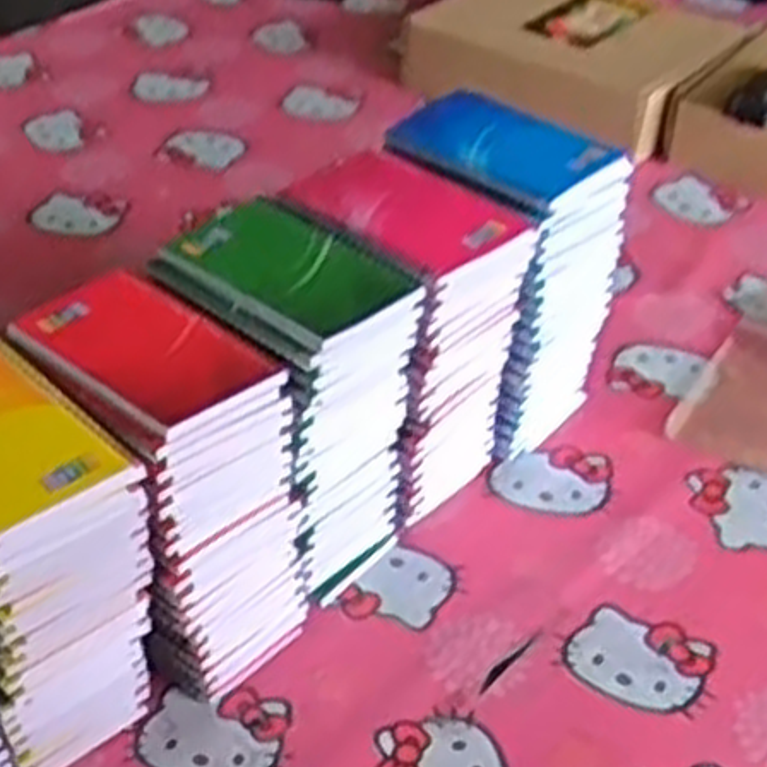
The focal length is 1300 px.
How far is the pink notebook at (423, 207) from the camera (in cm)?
76.3
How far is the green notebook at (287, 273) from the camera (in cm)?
71.3
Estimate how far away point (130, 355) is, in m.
0.658
